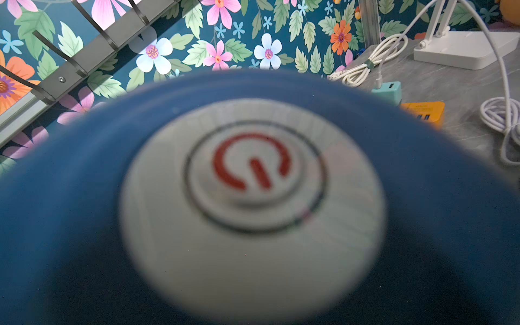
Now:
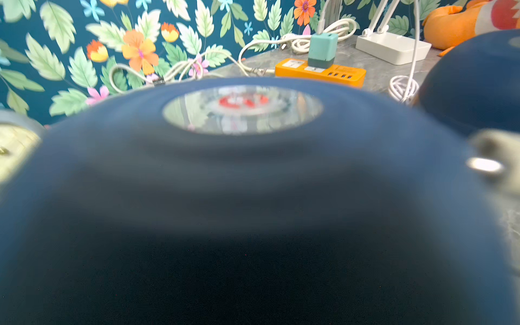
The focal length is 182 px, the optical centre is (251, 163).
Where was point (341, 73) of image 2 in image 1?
[416, 114]
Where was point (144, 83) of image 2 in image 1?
hidden
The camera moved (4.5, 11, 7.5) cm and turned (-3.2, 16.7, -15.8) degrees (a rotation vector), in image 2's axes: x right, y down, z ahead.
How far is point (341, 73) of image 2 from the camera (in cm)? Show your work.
Same point in image 1: (416, 114)
Lens distortion: small, but non-square pixels can throw off triangulation
Estimated depth ≈ 30.3 cm
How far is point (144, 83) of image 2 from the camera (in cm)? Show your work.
Same point in image 1: hidden, so can't triangulate
Estimated depth ≈ 44.1 cm
